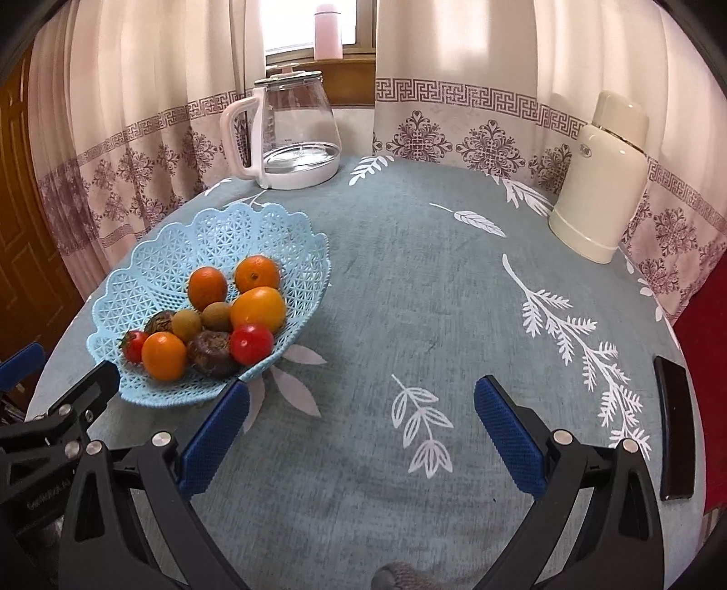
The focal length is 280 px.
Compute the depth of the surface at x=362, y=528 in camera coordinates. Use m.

0.117 metres

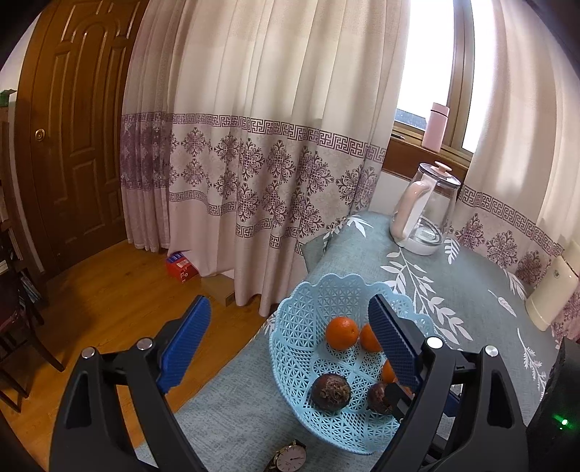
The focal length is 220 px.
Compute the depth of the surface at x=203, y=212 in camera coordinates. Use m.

1.066 metres

